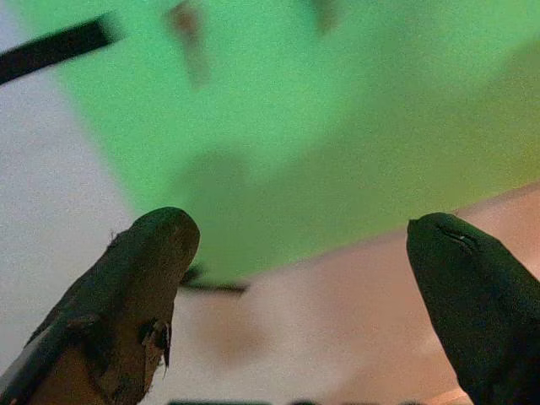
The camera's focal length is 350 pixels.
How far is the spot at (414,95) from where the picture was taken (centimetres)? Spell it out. twenty-eight centimetres
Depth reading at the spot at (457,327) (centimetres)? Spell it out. seven centimetres
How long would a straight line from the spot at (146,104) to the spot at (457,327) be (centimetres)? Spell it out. twenty-three centimetres
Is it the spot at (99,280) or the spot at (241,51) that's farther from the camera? the spot at (241,51)
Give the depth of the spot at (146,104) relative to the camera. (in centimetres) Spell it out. twenty-four centimetres
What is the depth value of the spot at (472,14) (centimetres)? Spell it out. twenty-five centimetres
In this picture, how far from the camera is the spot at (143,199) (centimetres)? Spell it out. twenty-eight centimetres
